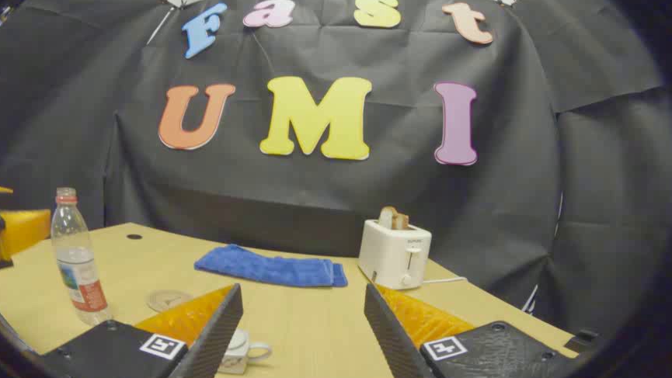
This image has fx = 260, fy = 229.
Operator: Give me the depth of pixel (x=416, y=24).
(A) 82.3 cm
(B) 50.5 cm
(C) 134.1 cm
Robot: (A)
Operator: Pixel (x=109, y=155) is how far from the camera?
(A) 79.7 cm
(B) 40.9 cm
(C) 20.9 cm
Robot: (A)
Operator: need distance pixel (x=109, y=155) to pixel (x=186, y=75)
(A) 53.9 cm
(B) 28.8 cm
(C) 15.4 cm
Robot: (A)
Operator: Give me the depth of pixel (x=186, y=75).
(A) 41.5 cm
(B) 87.9 cm
Robot: (B)
